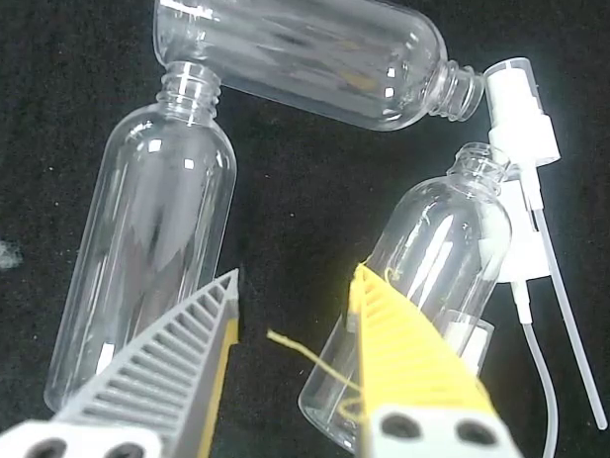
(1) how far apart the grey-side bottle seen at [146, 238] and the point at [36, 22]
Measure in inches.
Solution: 3.9 inches
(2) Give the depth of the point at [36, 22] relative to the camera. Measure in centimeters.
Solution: 16.2 centimeters
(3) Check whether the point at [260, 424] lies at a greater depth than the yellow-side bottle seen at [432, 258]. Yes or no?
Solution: yes
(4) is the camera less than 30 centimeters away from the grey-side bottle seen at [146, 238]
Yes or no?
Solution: yes
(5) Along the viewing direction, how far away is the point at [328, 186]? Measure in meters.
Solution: 0.177 meters
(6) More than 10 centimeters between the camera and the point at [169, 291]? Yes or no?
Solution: yes
